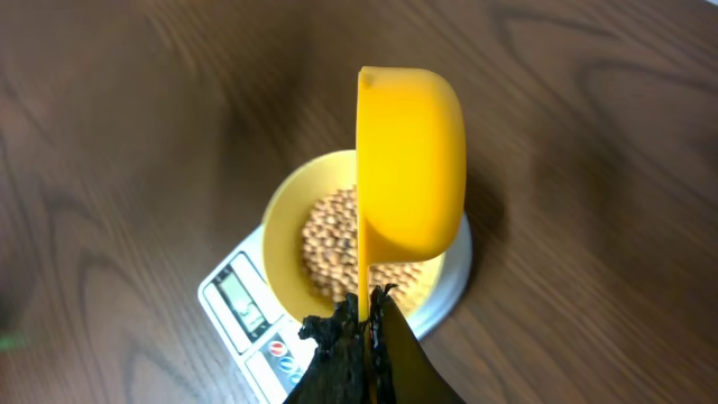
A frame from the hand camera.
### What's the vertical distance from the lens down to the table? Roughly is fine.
roughly 0.30 m

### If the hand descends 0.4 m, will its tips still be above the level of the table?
no

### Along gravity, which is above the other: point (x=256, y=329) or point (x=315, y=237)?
point (x=315, y=237)

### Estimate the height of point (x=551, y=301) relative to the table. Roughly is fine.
roughly 0.00 m

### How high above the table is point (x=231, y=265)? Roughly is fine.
roughly 0.02 m

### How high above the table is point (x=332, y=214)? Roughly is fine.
roughly 0.05 m

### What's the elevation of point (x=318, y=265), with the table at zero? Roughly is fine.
roughly 0.05 m

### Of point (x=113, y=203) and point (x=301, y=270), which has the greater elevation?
point (x=301, y=270)

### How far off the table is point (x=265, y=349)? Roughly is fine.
roughly 0.02 m

